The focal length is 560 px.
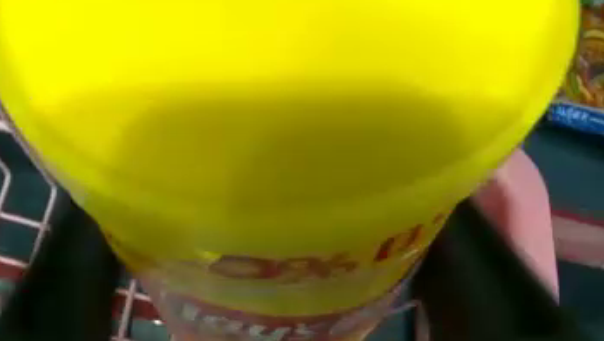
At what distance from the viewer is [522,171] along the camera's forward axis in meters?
0.177

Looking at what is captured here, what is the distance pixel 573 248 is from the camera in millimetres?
450

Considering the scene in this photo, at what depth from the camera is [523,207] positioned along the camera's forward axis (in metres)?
0.172

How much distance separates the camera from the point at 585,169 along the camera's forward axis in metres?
0.449
